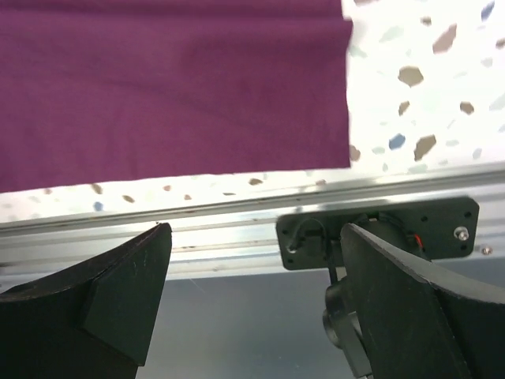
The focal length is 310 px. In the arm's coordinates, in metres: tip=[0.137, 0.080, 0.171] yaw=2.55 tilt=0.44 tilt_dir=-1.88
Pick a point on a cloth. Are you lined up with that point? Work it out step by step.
Cloth: pixel (121, 90)
Where the gripper would land: (280, 138)
Gap right in the picture ~ -0.150 m
Gap up in the picture ~ 0.042 m
Picture right, in the arm's axes = (cos(yaw), sin(yaw)) = (cos(2.55), sin(2.55)) = (-0.830, 0.558)
Picture up, in the arm's axes = (-sin(yaw), cos(yaw)) = (-0.558, -0.830)
Move = gap right * picture right + gap up * picture up = -0.150 * (-0.830, 0.558) + 0.042 * (-0.558, -0.830) = (0.101, -0.119) m
New position = tip + move = (0.137, 0.080) + (0.101, -0.119) = (0.238, -0.039) m
Distance to move = sqrt(0.101**2 + (-0.119)**2) = 0.156 m
Lined up (within 0.02 m)? 0.156 >= 0.02, so no
